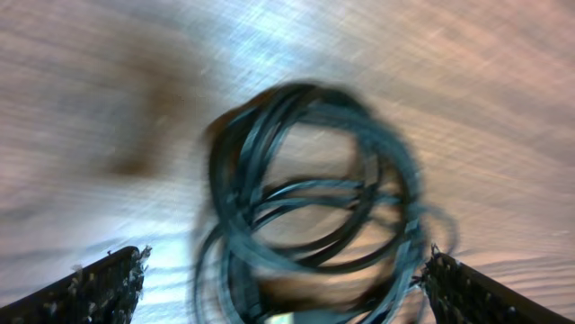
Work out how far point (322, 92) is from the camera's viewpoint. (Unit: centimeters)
Maybe 13.9 cm.
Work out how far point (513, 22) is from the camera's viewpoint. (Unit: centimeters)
Maybe 16.5 cm.
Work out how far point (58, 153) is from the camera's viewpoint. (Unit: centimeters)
Maybe 11.6 cm.
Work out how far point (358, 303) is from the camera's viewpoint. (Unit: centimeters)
Maybe 18.3 cm.
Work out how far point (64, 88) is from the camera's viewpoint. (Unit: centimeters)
Maybe 11.1 cm.
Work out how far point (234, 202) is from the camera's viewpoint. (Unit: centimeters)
Maybe 13.6 cm.
